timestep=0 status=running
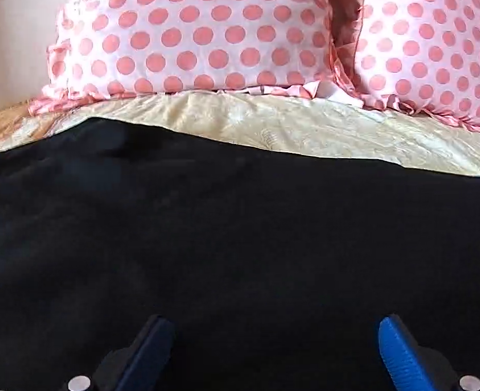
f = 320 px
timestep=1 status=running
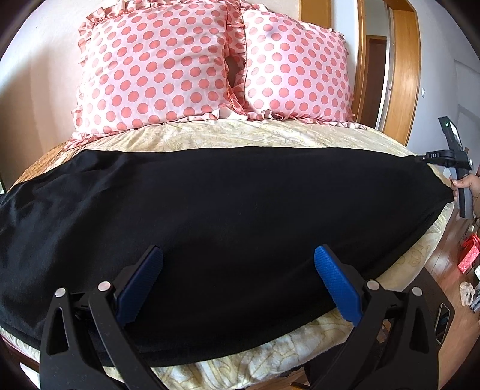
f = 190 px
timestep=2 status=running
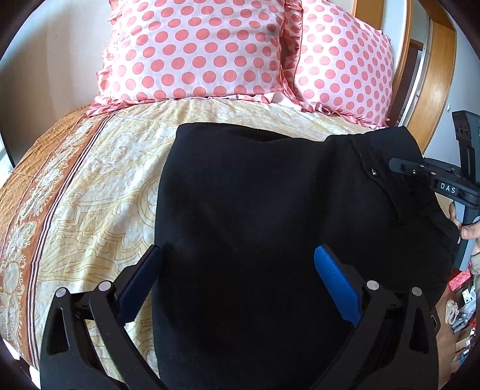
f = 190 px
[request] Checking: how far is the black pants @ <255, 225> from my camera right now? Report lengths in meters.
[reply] 0.122 meters.
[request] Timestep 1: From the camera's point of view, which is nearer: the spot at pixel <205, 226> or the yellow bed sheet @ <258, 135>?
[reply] The spot at pixel <205, 226>.
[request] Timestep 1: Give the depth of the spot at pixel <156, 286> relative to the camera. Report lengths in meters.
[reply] 0.091 meters.
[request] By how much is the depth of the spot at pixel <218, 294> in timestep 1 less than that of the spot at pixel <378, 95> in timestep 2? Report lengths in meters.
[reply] 0.283 meters.
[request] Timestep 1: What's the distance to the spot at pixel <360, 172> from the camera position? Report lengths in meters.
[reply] 0.201 meters.
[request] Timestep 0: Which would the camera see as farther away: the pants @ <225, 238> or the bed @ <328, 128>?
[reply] The bed.
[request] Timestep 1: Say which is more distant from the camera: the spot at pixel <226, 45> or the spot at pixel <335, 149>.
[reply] The spot at pixel <226, 45>.
